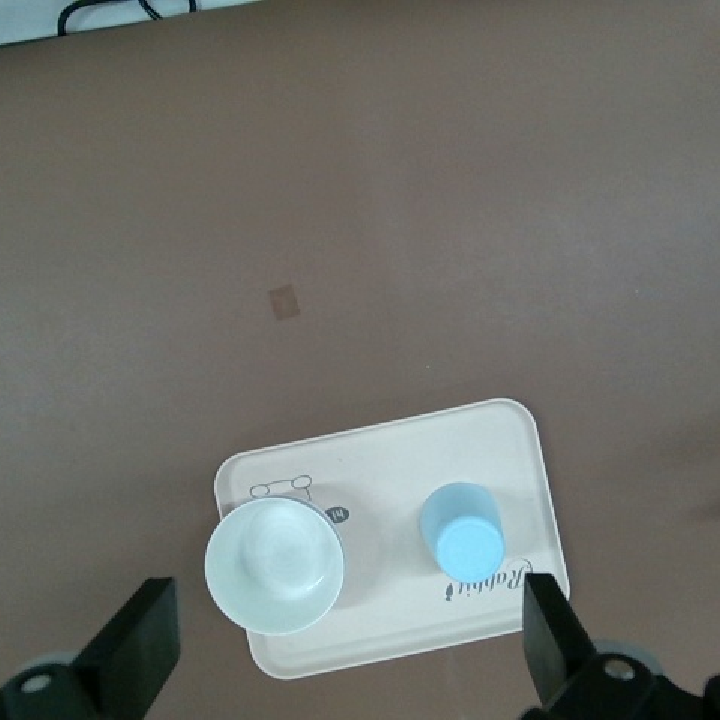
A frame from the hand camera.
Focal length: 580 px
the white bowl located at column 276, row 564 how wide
118 millimetres
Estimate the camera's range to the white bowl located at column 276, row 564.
533 millimetres
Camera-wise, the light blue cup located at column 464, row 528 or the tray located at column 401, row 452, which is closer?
the light blue cup
